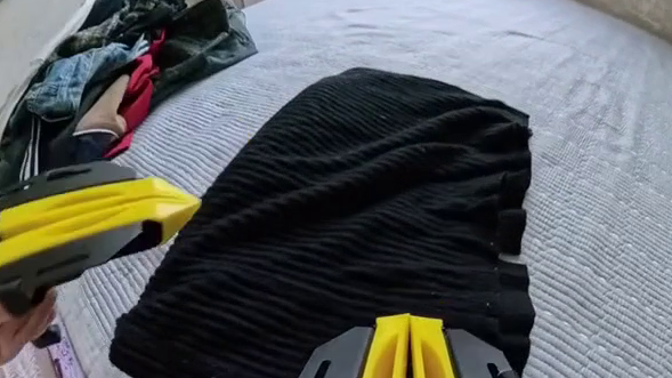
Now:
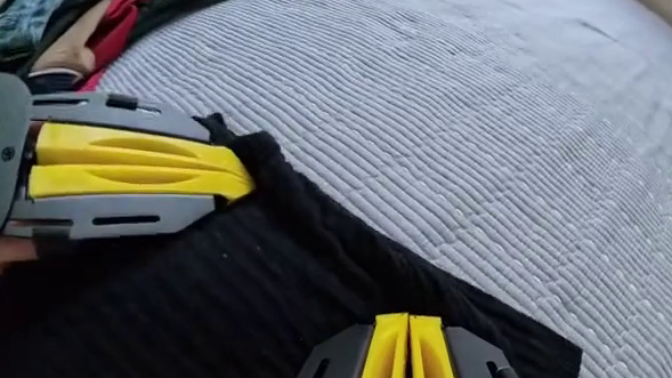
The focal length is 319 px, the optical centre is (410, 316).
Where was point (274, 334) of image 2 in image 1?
[296, 253]
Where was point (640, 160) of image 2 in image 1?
[560, 122]
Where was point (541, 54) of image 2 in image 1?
[470, 66]
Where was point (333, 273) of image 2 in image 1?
[330, 218]
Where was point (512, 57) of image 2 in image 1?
[446, 74]
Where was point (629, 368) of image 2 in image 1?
[562, 254]
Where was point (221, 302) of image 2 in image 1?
[261, 241]
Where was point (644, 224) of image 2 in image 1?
[564, 163]
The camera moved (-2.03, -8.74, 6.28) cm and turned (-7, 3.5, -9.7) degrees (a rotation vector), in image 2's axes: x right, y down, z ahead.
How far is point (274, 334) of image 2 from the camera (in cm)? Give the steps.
Same point in image 1: (296, 253)
Lens distortion: too large to triangulate
Depth ≈ 13.1 cm
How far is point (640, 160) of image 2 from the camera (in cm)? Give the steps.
Same point in image 1: (560, 122)
Lens distortion: too large to triangulate
Depth ≈ 23.8 cm
